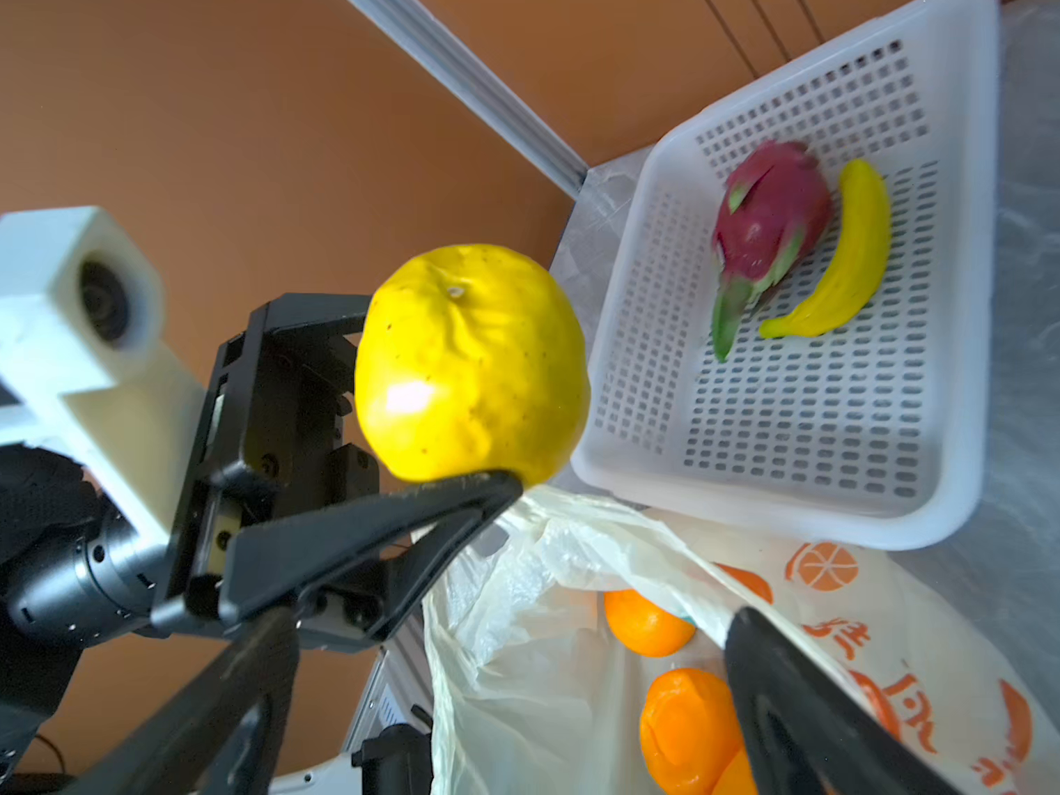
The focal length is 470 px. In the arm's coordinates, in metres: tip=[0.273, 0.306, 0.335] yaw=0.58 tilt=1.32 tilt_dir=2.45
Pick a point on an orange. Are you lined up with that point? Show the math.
Orange: pixel (652, 633)
Spot straight below the gripper: (951, 726)
Error right in the image ≈ -0.149 m
Error up in the image ≈ 0.063 m
Image right, in the arm's axes = (cos(yaw), sin(yaw)) = (cos(0.58), sin(0.58)) = (0.836, 0.548)
Image up, in the arm's axes = (-sin(yaw), cos(yaw)) = (-0.548, 0.836)
Move = error right × image right + error up × image up = -0.149 × (0.836, 0.548) + 0.063 × (-0.548, 0.836) = (-0.159, -0.029) m
Target = tip + move = (0.273, 0.306) + (-0.159, -0.029) = (0.114, 0.277) m
Length of the move = √((-0.159)² + (-0.029)²) = 0.162 m
Lined up (within 0.02 m)? 0.162 ≥ 0.02, so no
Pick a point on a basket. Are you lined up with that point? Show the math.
Basket: pixel (820, 439)
Spot straight below the gripper: (951, 726)
Error right in the image ≈ 0.005 m (measured in the arm's xy plane; from this camera angle, the point appears left of the landing spot)
Error up in the image ≈ 0.164 m
Image right, in the arm's axes = (cos(yaw), sin(yaw)) = (cos(0.58), sin(0.58)) = (0.836, 0.548)
Image up, in the arm's axes = (-sin(yaw), cos(yaw)) = (-0.548, 0.836)
Move = error right × image right + error up × image up = 0.005 × (0.836, 0.548) + 0.164 × (-0.548, 0.836) = (-0.086, 0.140) m
Target = tip + move = (0.273, 0.306) + (-0.086, 0.140) = (0.187, 0.446) m
Length of the move = √((-0.086)² + 0.140²) = 0.164 m
Lined up (within 0.02 m)? 0.164 ≥ 0.02, so no
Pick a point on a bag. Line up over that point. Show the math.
Bag: pixel (541, 685)
Spot straight below the gripper: (951, 726)
Error right in the image ≈ -0.224 m
Error up in the image ≈ 0.036 m
Image right, in the arm's axes = (cos(yaw), sin(yaw)) = (cos(0.58), sin(0.58)) = (0.836, 0.548)
Image up, in the arm's axes = (-sin(yaw), cos(yaw)) = (-0.548, 0.836)
Move = error right × image right + error up × image up = -0.224 × (0.836, 0.548) + 0.036 × (-0.548, 0.836) = (-0.207, -0.093) m
Target = tip + move = (0.273, 0.306) + (-0.207, -0.093) = (0.066, 0.213) m
Length of the move = √((-0.207)² + (-0.093)²) = 0.227 m
Lined up already (within 0.02 m)? 0.227 ≥ 0.02, so no
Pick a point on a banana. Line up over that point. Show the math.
Banana: pixel (856, 267)
Spot straight below the gripper: (951, 726)
Error right in the image ≈ 0.083 m (measured in the arm's xy plane; from this camera angle, the point appears left of the landing spot)
Error up in the image ≈ 0.253 m
Image right, in the arm's axes = (cos(yaw), sin(yaw)) = (cos(0.58), sin(0.58)) = (0.836, 0.548)
Image up, in the arm's axes = (-sin(yaw), cos(yaw)) = (-0.548, 0.836)
Move = error right × image right + error up × image up = 0.083 × (0.836, 0.548) + 0.253 × (-0.548, 0.836) = (-0.069, 0.257) m
Target = tip + move = (0.273, 0.306) + (-0.069, 0.257) = (0.204, 0.563) m
Length of the move = √((-0.069)² + 0.257²) = 0.266 m
Lined up already (within 0.02 m)? 0.266 ≥ 0.02, so no
